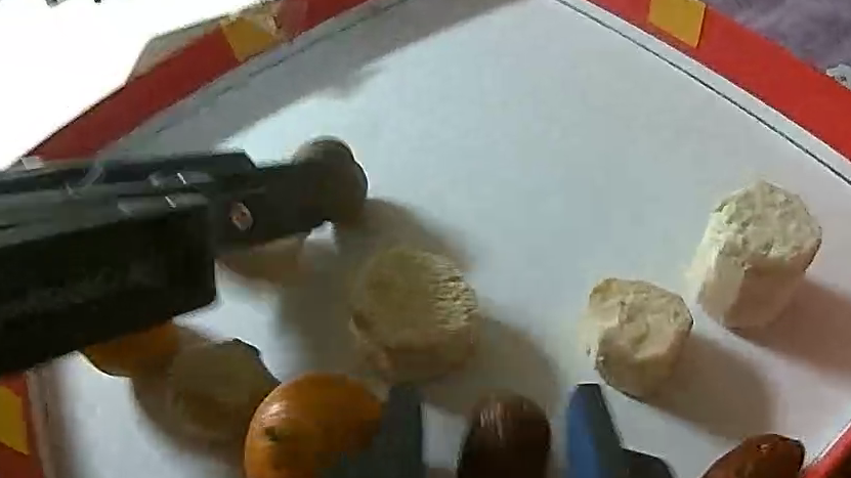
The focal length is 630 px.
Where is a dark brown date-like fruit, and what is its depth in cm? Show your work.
Location: (502, 458)
Opposite edges: (458, 457), (549, 466)
Apparent size = sqrt((549 - 458)^2 + (466 - 457)^2) = 91 px
Physical size: about 1.9 cm
Depth = focal length * physical size / apparent size = 630 * 1.9 / 91 = 13.2 cm
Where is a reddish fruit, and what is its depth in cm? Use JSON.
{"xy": [751, 471], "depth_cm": 11.8}
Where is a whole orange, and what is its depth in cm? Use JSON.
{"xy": [310, 430], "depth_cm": 11.5}
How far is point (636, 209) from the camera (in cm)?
18.1
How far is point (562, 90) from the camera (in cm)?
22.0
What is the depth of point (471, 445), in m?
0.13
